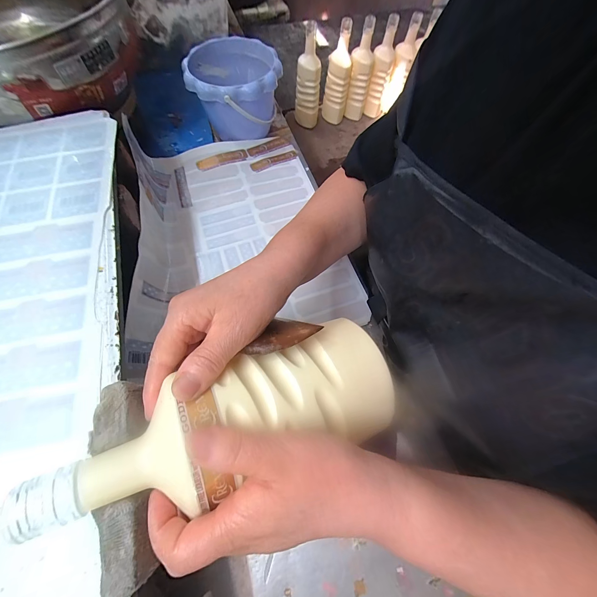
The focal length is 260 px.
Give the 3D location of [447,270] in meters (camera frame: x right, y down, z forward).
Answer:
(0.114, -0.022, 0.205)

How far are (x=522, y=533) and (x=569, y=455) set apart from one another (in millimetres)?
58

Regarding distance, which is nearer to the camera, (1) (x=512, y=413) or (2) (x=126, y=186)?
(1) (x=512, y=413)

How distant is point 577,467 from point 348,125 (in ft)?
3.585

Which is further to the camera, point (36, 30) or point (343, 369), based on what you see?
point (36, 30)

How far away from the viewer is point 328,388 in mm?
200

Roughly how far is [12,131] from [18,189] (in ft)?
0.325

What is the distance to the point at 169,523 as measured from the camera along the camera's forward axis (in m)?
0.156

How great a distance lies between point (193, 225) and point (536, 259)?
0.423 meters

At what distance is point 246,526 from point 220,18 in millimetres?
808

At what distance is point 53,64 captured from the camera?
0.291m

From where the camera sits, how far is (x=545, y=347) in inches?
6.74

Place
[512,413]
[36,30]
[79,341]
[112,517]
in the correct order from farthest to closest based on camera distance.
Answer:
[36,30], [79,341], [512,413], [112,517]

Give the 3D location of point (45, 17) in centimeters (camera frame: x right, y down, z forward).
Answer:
(-40.1, -44.7, 42.0)

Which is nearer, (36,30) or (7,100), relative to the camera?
(7,100)

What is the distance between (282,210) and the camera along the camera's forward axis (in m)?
0.442

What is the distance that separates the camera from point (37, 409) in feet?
0.661

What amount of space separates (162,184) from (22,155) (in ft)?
0.557

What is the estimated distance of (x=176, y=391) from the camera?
164 mm

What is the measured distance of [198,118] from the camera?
514mm

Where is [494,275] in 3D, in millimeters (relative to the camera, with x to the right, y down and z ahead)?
(133, -16, 181)

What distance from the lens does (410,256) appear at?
0.750 ft

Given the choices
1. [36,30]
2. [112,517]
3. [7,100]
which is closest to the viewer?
[112,517]
